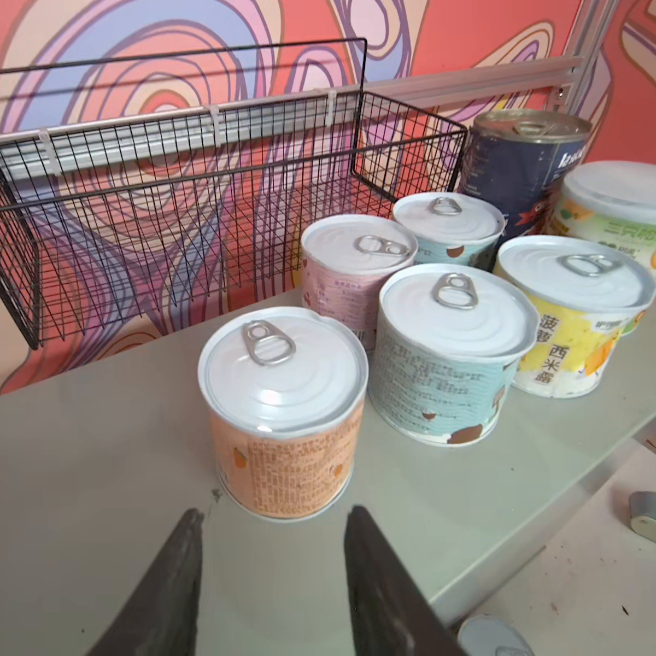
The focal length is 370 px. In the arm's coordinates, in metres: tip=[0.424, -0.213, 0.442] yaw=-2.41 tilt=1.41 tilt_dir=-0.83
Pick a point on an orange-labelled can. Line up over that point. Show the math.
Orange-labelled can: at (285, 409)
Going straight down, the gripper lands at: (276, 642)
Gap right in the picture ~ 0.006 m
Gap up in the picture ~ 0.053 m
Picture right, in the arm's axes = (cos(yaw), sin(yaw)) = (cos(-2.41), sin(-2.41)) = (-0.744, -0.668)
Picture up, in the arm's axes = (-sin(yaw), cos(yaw)) = (0.668, -0.744)
Move = gap right * picture right + gap up * picture up = 0.006 * (-0.744, -0.668) + 0.053 * (0.668, -0.744) = (0.031, -0.043) m
New position = tip + move = (0.424, -0.213) + (0.031, -0.043) = (0.455, -0.256) m
Length of the move = sqrt(0.031**2 + (-0.043)**2) = 0.053 m
Already lined up (within 0.02 m)? 0.053 >= 0.02, so no
